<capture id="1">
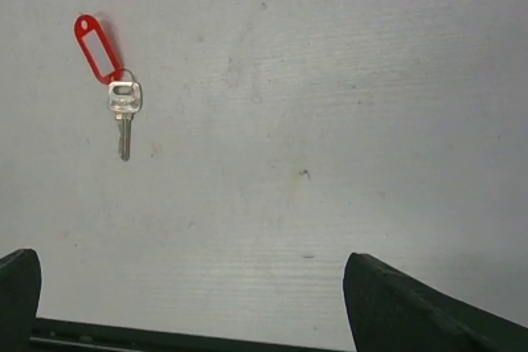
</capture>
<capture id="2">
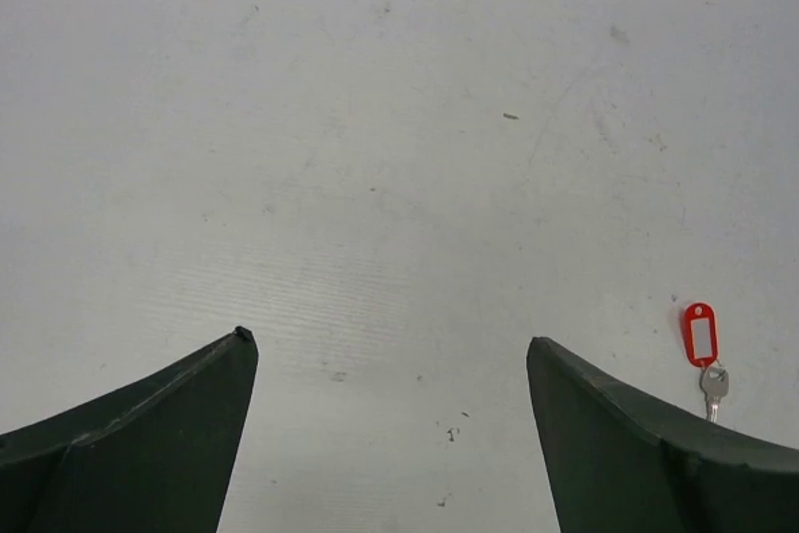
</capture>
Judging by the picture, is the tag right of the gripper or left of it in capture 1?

left

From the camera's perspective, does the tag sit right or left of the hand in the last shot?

right

